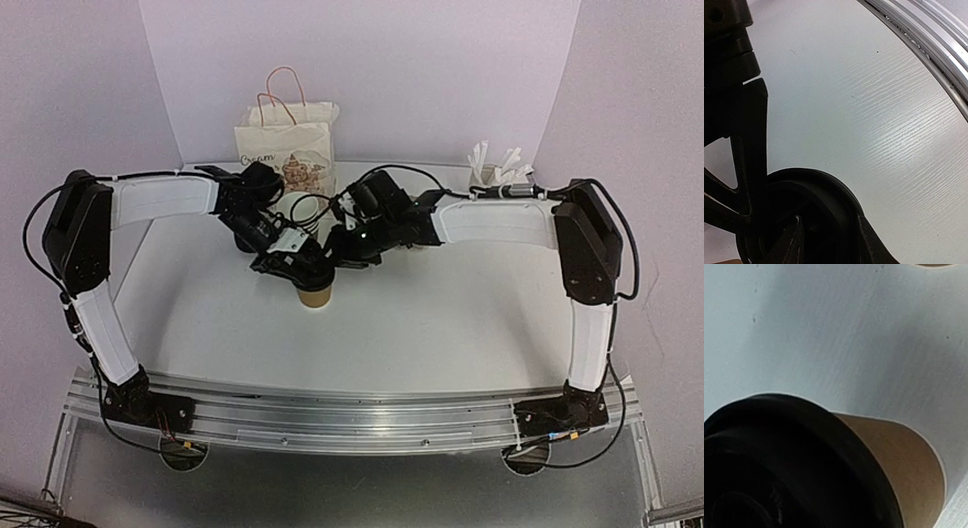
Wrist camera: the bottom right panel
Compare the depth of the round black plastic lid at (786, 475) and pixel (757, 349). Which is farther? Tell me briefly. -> That's pixel (757, 349).
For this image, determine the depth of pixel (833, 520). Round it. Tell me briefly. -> Roughly 0.09 metres from the viewpoint.
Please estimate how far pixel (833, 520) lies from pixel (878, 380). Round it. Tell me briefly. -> Approximately 0.12 metres.
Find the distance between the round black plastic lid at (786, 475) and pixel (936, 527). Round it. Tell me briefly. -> ~0.12 metres
